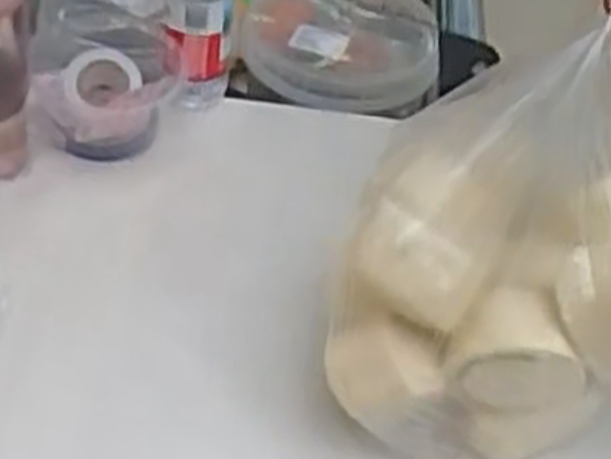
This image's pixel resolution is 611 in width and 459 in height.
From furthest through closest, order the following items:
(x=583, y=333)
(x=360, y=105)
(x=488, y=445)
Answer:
(x=360, y=105)
(x=488, y=445)
(x=583, y=333)

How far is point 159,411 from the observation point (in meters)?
0.869

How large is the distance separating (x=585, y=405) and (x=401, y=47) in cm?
57.4

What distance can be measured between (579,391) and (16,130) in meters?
0.537

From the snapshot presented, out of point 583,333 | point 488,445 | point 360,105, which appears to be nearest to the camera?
point 583,333

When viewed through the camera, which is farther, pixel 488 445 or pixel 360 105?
pixel 360 105

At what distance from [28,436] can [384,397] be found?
0.259m

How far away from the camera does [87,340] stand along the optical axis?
0.910 m

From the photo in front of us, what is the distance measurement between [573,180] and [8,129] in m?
0.499

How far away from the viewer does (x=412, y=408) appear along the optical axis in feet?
2.705

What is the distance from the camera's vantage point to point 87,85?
3.475 feet

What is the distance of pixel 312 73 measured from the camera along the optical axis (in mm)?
1209

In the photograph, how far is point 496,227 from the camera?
0.845 meters

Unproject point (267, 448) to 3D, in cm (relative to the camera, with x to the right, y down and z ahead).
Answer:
(-2.8, 16.4, 86.3)

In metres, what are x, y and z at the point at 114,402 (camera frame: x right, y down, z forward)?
(-0.145, 0.131, 0.870)

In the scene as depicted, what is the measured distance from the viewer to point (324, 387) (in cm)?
87.3

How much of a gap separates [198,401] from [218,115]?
364 millimetres

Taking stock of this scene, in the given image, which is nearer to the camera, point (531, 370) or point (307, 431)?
point (531, 370)

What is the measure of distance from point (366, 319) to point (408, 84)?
1.317ft

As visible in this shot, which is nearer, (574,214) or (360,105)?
(574,214)

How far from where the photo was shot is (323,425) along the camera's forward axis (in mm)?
873

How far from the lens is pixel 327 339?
862 millimetres

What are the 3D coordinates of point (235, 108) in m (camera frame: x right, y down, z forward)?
(-0.072, -0.123, 1.156)
